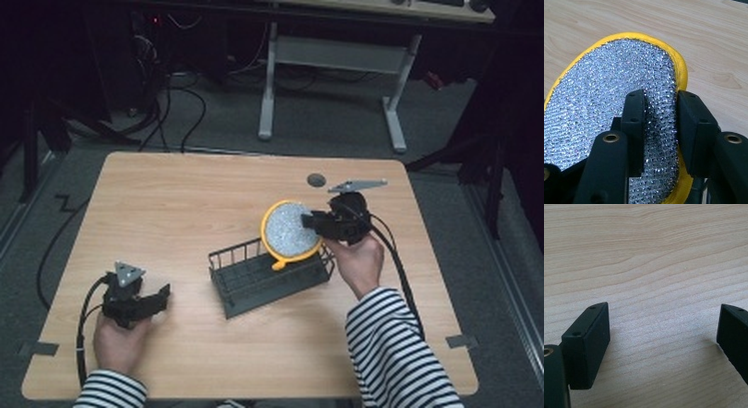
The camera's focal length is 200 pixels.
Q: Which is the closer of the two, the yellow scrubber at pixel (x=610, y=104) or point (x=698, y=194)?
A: the yellow scrubber at pixel (x=610, y=104)
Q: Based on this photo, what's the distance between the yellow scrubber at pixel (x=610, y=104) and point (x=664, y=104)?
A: 3.0 centimeters
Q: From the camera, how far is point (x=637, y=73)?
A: 11.2 centimeters
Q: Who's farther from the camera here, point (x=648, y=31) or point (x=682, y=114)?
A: point (x=648, y=31)
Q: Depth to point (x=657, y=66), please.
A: 10.8 centimeters
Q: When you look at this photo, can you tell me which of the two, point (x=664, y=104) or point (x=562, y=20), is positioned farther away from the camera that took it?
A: point (x=562, y=20)
